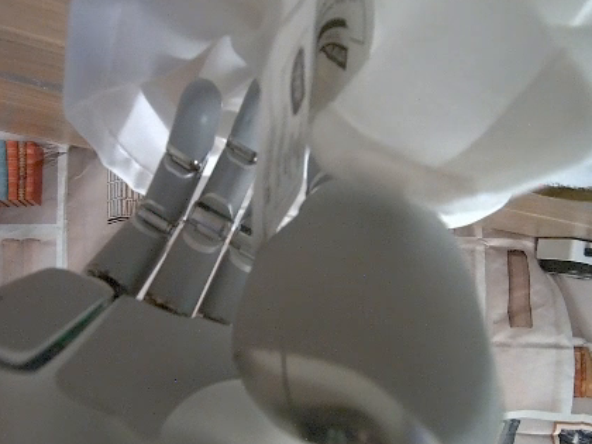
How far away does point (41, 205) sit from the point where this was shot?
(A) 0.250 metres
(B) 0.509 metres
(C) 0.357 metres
(B) 0.509 metres
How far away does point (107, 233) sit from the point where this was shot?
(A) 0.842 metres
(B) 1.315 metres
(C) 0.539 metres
(C) 0.539 metres
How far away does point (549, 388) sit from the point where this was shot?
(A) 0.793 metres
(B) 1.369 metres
(A) 0.793 metres
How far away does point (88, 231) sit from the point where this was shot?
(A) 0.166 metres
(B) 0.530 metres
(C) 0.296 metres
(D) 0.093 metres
(B) 0.530 metres
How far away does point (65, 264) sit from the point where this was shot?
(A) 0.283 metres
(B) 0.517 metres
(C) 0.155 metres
(B) 0.517 metres
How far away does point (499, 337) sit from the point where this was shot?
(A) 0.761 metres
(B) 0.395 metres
(A) 0.761 metres
